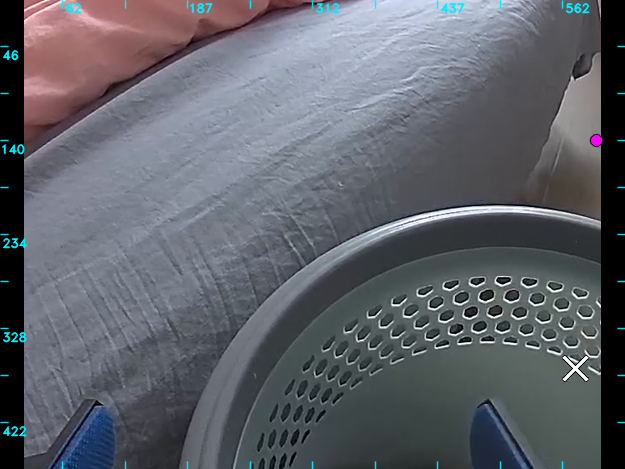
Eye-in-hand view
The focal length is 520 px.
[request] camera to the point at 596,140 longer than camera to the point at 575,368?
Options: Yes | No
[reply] Yes
